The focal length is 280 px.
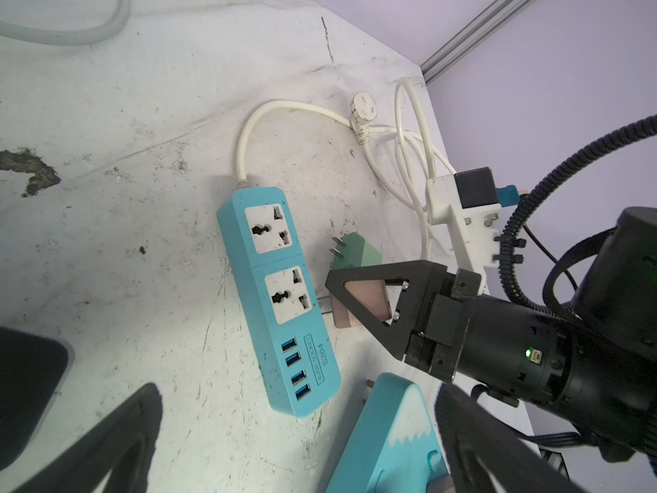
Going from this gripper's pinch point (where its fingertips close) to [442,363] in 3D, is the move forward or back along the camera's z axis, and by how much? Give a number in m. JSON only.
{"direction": "forward", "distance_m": 0.079}

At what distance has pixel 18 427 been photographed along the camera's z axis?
104 mm

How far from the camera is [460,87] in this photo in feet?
1.97

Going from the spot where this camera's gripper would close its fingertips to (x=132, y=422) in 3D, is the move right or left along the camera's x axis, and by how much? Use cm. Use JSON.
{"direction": "left", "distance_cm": 4.6}

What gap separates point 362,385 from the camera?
0.27 metres

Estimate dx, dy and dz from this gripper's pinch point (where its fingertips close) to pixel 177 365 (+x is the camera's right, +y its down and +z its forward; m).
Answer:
(-0.090, 0.023, 0.079)

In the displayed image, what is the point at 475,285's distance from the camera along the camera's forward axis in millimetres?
177

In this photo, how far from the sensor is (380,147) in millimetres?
404

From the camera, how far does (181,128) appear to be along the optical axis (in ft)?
0.70

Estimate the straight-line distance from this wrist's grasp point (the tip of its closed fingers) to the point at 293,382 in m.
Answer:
0.11

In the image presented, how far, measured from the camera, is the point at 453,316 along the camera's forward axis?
0.18m

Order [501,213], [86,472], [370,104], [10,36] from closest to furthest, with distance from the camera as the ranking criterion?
1. [86,472]
2. [10,36]
3. [501,213]
4. [370,104]

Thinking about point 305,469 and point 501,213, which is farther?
point 501,213

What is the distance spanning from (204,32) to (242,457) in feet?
1.11

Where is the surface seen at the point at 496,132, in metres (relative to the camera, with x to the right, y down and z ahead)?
(0.317, -0.205, 0.560)

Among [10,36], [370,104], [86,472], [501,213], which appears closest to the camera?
[86,472]

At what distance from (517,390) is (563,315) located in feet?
0.18

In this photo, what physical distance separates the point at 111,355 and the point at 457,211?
0.25 m

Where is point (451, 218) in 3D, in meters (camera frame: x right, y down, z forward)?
(0.095, -0.021, 0.227)

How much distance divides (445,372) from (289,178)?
202 mm

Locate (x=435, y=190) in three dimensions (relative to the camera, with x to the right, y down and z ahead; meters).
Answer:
(0.084, -0.042, 0.230)

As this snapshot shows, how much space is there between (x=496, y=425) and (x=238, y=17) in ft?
1.22

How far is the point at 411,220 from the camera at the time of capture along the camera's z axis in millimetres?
408

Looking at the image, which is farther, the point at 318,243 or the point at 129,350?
the point at 318,243

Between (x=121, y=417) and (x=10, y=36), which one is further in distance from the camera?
(x=10, y=36)

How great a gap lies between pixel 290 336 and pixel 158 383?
0.09 metres

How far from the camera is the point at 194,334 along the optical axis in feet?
0.60
